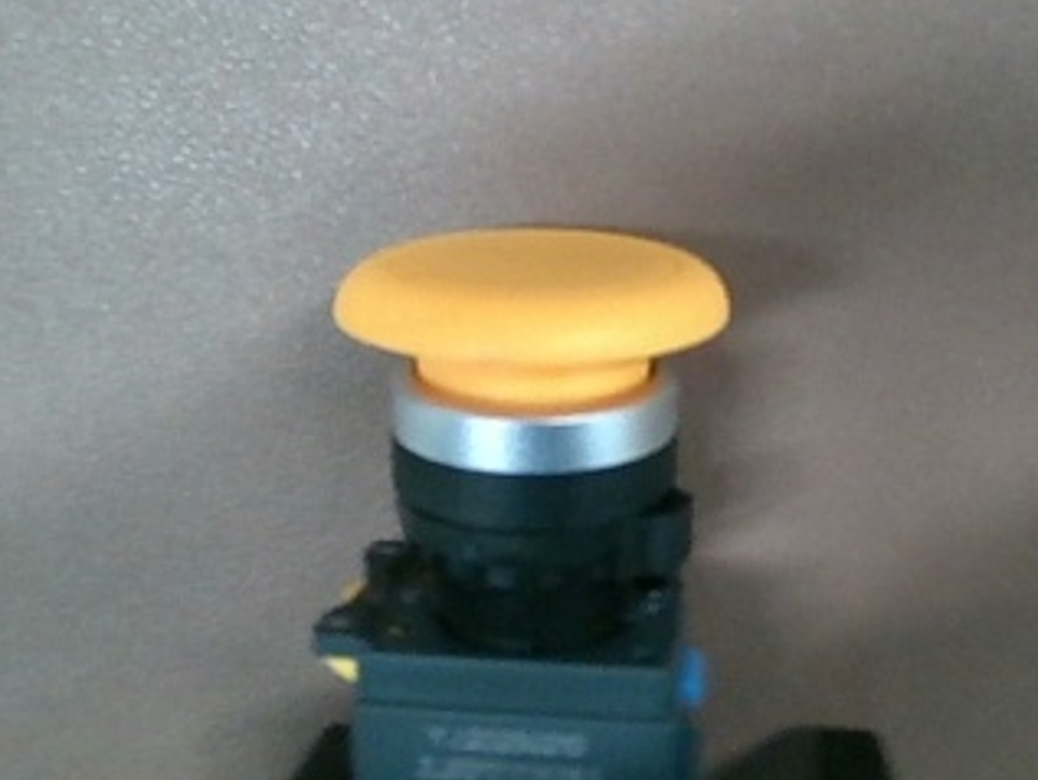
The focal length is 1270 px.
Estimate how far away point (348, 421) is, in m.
0.152
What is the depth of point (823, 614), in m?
0.154
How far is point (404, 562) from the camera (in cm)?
13.7
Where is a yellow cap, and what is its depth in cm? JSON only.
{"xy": [515, 316], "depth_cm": 11.5}
